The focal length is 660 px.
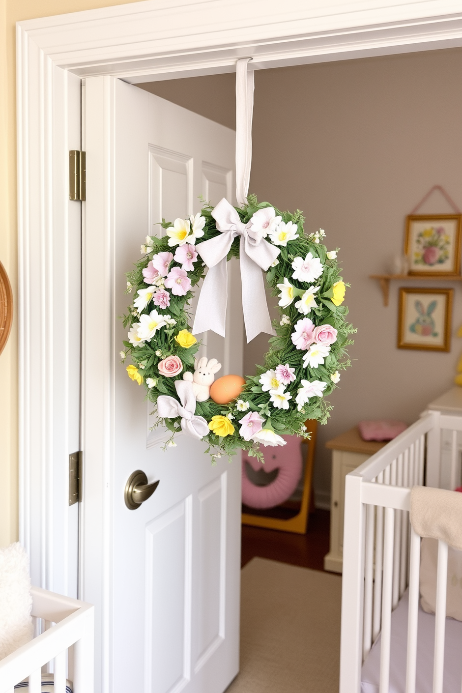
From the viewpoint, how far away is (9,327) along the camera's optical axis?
4.71 ft

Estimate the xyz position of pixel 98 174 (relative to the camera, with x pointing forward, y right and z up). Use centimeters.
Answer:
(153, -31, 40)

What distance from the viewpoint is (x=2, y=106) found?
1528 millimetres

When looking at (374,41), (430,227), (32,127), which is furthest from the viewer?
(430,227)

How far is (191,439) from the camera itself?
1.97 m

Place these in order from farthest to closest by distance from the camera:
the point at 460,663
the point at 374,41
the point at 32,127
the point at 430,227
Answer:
the point at 430,227 > the point at 460,663 > the point at 32,127 > the point at 374,41

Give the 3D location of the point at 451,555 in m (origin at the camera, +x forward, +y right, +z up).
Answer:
(2.02, 0.67, -0.64)

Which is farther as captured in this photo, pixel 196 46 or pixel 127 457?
pixel 127 457

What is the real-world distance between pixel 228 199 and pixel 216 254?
835 mm

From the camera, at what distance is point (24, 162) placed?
4.97 ft

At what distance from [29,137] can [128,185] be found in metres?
0.25

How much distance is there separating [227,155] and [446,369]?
2.35m

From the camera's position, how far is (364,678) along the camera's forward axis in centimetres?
175

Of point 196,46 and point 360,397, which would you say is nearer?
point 196,46

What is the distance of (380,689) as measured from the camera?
1682 mm

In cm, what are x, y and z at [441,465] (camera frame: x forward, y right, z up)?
(265, 84, -47)

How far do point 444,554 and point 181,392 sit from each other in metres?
0.75

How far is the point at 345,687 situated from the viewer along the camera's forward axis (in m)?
1.72

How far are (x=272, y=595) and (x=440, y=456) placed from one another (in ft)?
3.65

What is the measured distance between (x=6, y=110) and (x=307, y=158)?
9.54 ft

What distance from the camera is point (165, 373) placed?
4.33 ft

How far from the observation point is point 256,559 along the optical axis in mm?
3488

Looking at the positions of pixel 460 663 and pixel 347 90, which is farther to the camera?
pixel 347 90
